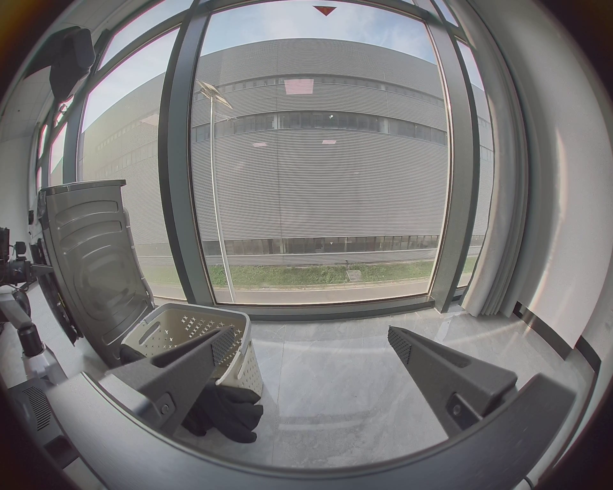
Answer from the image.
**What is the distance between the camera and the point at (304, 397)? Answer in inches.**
18.7 inches

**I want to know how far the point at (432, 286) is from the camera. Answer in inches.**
36.3 inches

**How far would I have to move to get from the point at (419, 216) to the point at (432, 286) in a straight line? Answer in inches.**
19.7 inches

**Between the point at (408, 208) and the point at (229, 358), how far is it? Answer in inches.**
42.7 inches

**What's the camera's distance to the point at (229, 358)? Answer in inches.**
21.1 inches

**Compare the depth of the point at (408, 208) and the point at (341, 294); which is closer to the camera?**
the point at (408, 208)

